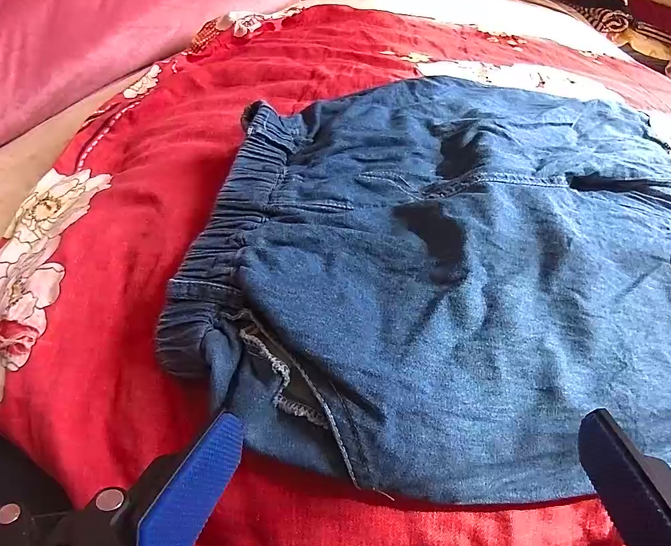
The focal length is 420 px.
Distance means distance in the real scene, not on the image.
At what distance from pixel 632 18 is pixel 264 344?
76.26 inches

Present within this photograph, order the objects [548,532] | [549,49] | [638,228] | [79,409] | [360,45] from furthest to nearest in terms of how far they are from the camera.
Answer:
[549,49], [360,45], [638,228], [79,409], [548,532]

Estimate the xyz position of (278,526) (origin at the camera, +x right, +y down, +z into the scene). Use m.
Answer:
(-0.028, 0.104, 0.149)

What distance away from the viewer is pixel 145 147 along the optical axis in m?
0.33

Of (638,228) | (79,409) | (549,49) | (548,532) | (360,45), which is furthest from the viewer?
(549,49)

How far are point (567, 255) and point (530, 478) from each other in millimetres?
127

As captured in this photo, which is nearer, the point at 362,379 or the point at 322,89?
the point at 362,379

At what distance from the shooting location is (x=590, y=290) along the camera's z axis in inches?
7.80

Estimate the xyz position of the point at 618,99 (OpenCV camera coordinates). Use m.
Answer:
(0.364, -0.244, 0.425)

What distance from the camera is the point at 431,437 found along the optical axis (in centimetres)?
15.4

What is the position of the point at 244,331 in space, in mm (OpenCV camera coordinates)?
(-40, 25, 177)

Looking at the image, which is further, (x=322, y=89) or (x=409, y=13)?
(x=409, y=13)

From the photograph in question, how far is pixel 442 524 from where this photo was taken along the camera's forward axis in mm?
148

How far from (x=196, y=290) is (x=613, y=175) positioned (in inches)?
11.36

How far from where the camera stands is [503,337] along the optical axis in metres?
0.19

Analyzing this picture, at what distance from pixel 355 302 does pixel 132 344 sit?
11.8 cm

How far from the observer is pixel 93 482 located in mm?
154

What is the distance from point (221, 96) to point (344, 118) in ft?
0.49

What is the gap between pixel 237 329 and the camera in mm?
180

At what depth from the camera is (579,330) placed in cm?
18.7

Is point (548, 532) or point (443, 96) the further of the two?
point (443, 96)

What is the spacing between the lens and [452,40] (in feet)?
1.79

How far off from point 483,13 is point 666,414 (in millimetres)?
885
